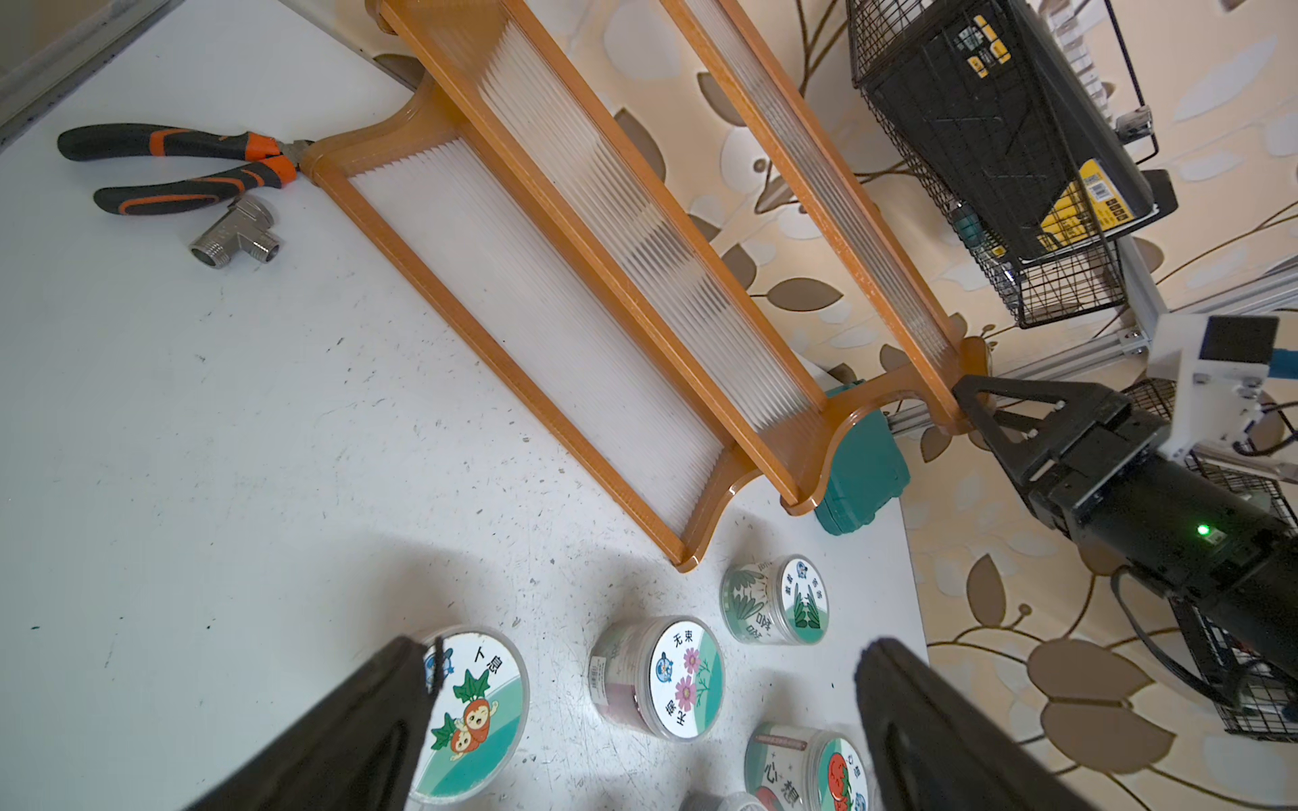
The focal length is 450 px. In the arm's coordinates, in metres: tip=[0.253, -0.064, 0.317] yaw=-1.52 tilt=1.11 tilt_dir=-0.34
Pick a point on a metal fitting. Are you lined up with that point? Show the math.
Metal fitting: at (241, 232)
Going straight down, the gripper lands at: (373, 670)
Gap right in the picture ~ -0.161 m
Gap up in the picture ~ 0.267 m
Picture right, in the arm's axes = (cos(yaw), sin(yaw)) = (cos(-1.52), sin(-1.52)) = (0.051, -0.999)
Picture up, in the arm's axes = (-sin(yaw), cos(yaw)) = (0.999, 0.051)
Move = gap right * picture right + gap up * picture up = -0.161 * (0.051, -0.999) + 0.267 * (0.999, 0.051) = (0.259, 0.174) m
Goal = tip + move = (0.253, -0.064) + (0.259, 0.174) = (0.512, 0.110) m
Length of the move = sqrt(0.259**2 + 0.174**2) = 0.312 m
Lined up (within 0.02 m)? 0.312 >= 0.02, so no
